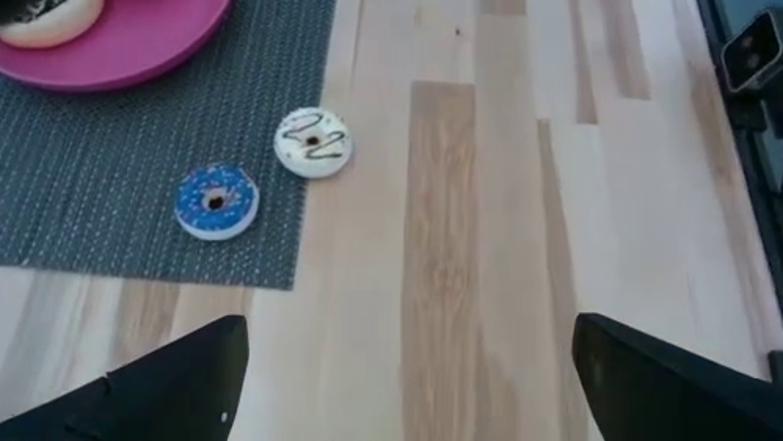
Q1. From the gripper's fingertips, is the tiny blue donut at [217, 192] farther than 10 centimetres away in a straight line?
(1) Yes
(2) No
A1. 1

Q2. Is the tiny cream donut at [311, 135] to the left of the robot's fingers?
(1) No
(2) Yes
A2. 2

